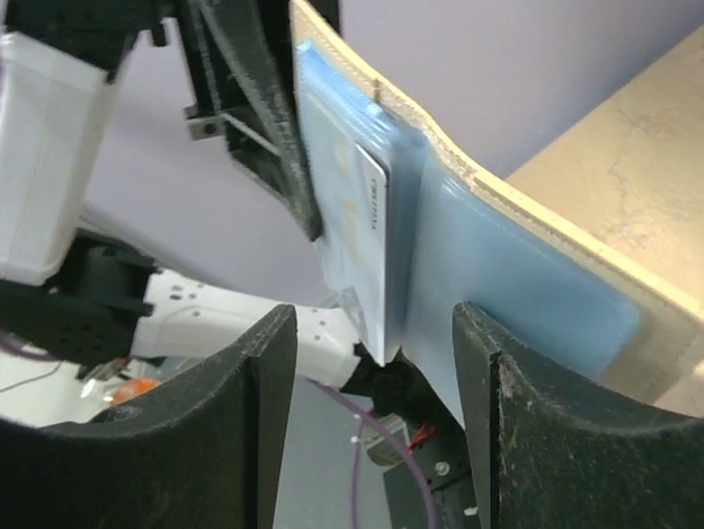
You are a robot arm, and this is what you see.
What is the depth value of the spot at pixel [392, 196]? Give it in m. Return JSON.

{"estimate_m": 0.136}

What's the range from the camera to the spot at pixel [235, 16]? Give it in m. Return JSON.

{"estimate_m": 0.191}

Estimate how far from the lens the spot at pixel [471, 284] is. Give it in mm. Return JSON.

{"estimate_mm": 134}

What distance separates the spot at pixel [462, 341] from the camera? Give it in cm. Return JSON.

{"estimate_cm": 12.7}

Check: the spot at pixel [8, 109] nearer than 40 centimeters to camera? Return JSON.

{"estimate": true}

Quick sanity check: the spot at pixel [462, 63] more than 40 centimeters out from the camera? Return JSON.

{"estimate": true}

